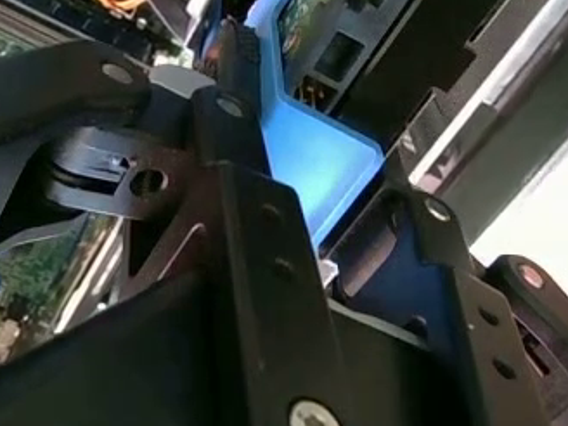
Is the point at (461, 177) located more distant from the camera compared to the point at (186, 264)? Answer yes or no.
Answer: Yes.
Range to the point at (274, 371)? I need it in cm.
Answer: 6.9 centimetres.
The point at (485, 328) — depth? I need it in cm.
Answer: 9.4 centimetres.
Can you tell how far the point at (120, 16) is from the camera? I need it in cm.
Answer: 31.2 centimetres.
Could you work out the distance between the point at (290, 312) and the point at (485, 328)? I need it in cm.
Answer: 3.2 centimetres.
